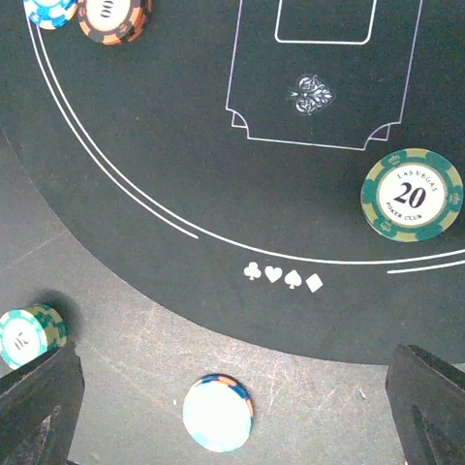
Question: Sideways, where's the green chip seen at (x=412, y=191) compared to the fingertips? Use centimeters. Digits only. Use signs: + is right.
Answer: +7.7

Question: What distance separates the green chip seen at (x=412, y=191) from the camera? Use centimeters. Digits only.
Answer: 16.2

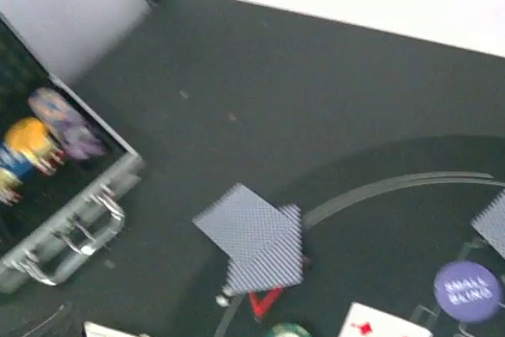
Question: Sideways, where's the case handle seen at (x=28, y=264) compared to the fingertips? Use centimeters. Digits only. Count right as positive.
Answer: -26.3

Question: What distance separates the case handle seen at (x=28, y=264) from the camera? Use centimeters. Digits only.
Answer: 45.4

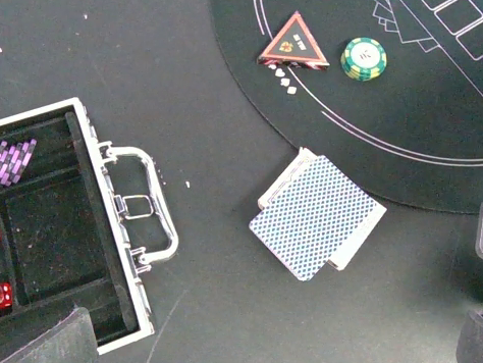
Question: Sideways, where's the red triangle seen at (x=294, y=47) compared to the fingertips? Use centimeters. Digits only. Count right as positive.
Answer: +1.5

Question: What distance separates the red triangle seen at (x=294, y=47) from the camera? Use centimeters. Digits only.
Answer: 38.6

